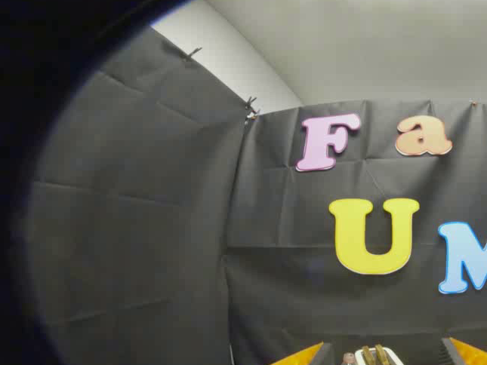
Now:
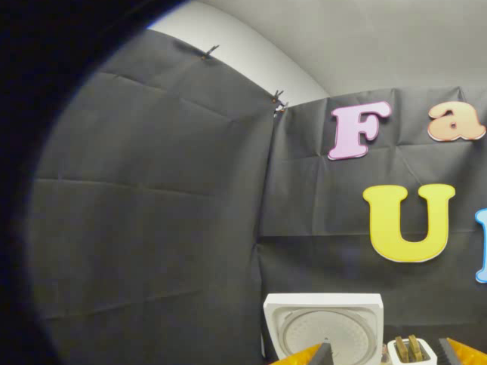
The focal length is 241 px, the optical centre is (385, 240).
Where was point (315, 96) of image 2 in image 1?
[288, 105]
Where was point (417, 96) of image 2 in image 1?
[388, 109]
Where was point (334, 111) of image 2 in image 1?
[305, 122]
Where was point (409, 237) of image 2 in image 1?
[373, 250]
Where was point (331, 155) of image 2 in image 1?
[299, 167]
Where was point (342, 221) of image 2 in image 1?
[307, 233]
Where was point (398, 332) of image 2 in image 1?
[364, 341]
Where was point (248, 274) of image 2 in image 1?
[215, 285]
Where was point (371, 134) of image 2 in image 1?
[339, 146]
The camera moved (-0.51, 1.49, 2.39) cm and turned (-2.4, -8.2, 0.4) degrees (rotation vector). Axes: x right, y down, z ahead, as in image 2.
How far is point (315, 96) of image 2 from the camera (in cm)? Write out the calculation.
Same point in image 1: (288, 105)
Lens distortion: too large to triangulate
Depth by eye ≈ 246.9 cm
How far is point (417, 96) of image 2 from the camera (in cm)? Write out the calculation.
Same point in image 1: (388, 109)
Lens distortion: too large to triangulate
Depth by eye ≈ 99.2 cm
